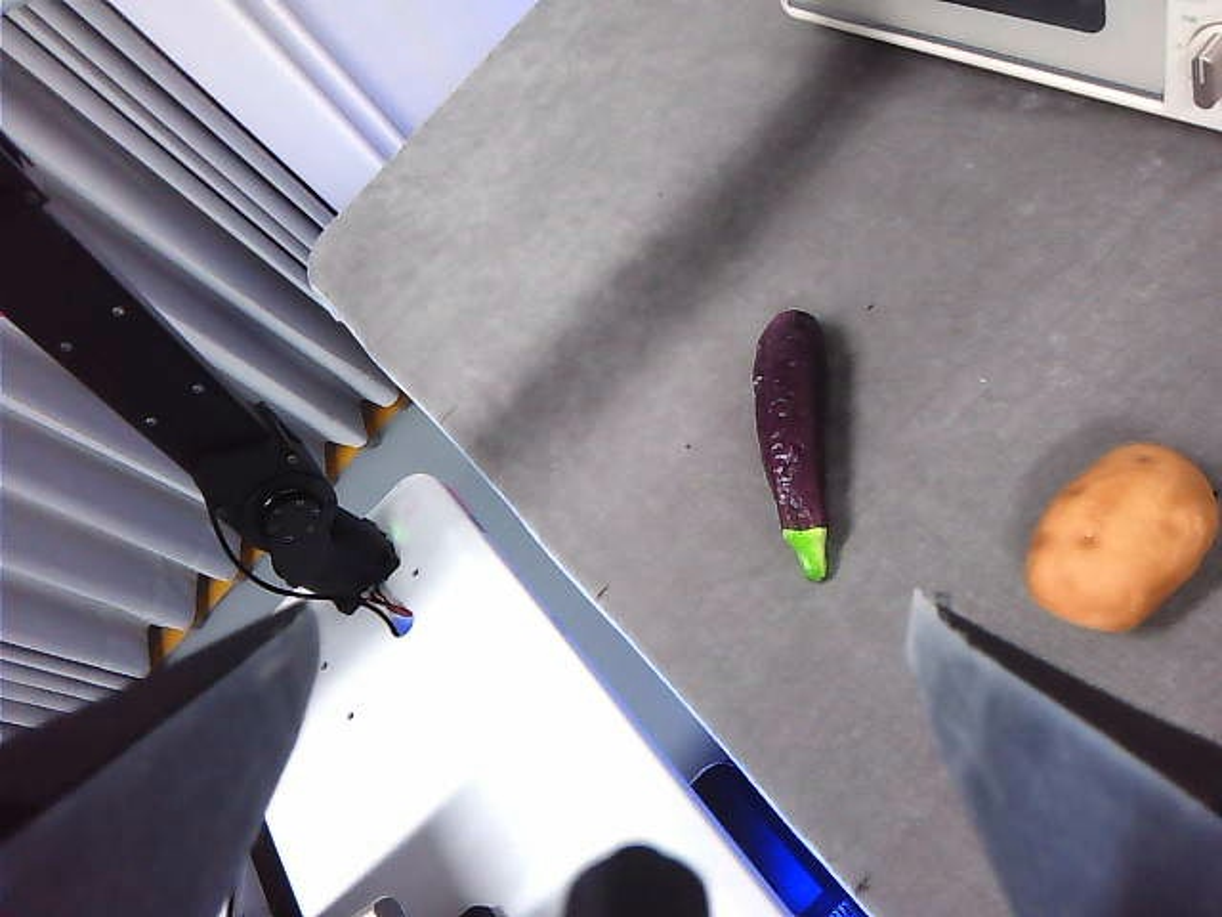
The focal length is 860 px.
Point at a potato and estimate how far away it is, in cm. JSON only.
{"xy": [1127, 533], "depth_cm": 36.5}
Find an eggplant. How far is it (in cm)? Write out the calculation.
Pixel: (791, 358)
Edges: (761, 445), (822, 444)
Size in the image = sqrt((822 - 761)^2 + (445 - 444)^2) = 61 px
Real size: about 3.4 cm
Distance from the camera = focal length * real size / size in the image = 860 * 3.4 / 61 = 47.9 cm
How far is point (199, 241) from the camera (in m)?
1.474
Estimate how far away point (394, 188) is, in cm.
85.1
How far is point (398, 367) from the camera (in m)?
0.731
